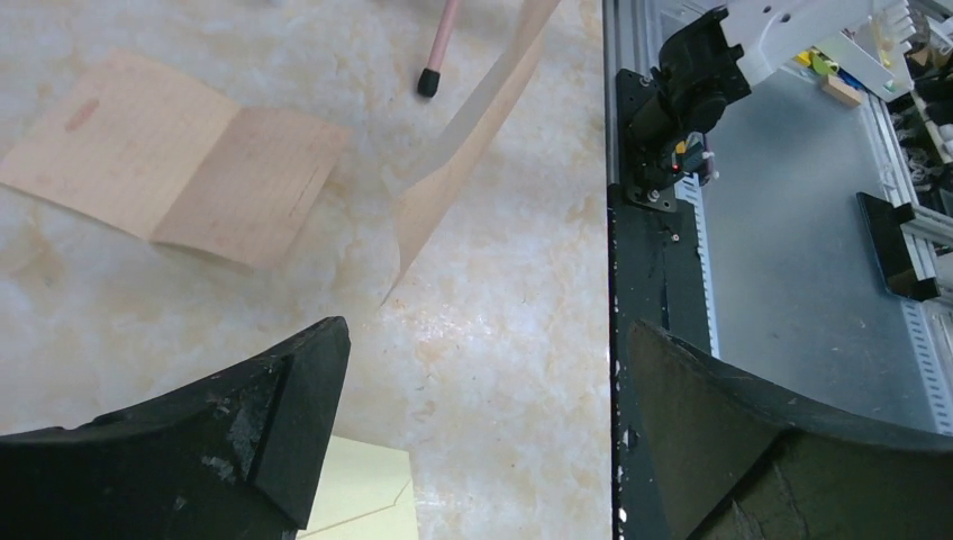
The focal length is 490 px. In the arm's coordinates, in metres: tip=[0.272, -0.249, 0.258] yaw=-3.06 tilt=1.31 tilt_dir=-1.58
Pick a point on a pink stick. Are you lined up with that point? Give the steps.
Pink stick: at (445, 28)
Where the gripper would land if lowered vertically: (376, 424)
Error right in the image ≈ 0.023 m
Error up in the image ≈ 0.360 m
Image right, in the arm's axes = (cos(yaw), sin(yaw)) = (cos(-3.06), sin(-3.06)) = (-0.997, -0.082)
Image up, in the arm's axes = (-sin(yaw), cos(yaw)) = (0.082, -0.997)
Move = error right * image right + error up * image up = 0.023 * (-0.997, -0.082) + 0.360 * (0.082, -0.997) = (0.007, -0.361) m
New position = tip + move = (0.272, -0.249) + (0.007, -0.361) = (0.279, -0.610) m
Length of the move = sqrt(0.007^2 + (-0.361)^2) = 0.361 m
Lined up (within 0.02 m)? 0.361 >= 0.02, so no
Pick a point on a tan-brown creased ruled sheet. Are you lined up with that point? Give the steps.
Tan-brown creased ruled sheet: at (190, 169)
Where the gripper would land if lowered vertically: (376, 424)
Error right in the image ≈ -0.164 m
Error up in the image ≈ 0.182 m
Image right, in the arm's axes = (cos(yaw), sin(yaw)) = (cos(-3.06), sin(-3.06)) = (-0.997, -0.082)
Image up, in the arm's axes = (-sin(yaw), cos(yaw)) = (0.082, -0.997)
Move = error right * image right + error up * image up = -0.164 * (-0.997, -0.082) + 0.182 * (0.082, -0.997) = (0.178, -0.168) m
New position = tip + move = (0.272, -0.249) + (0.178, -0.168) = (0.450, -0.417) m
Length of the move = sqrt(0.178^2 + (-0.168)^2) = 0.245 m
Lined up (within 0.02 m)? 0.245 >= 0.02, so no
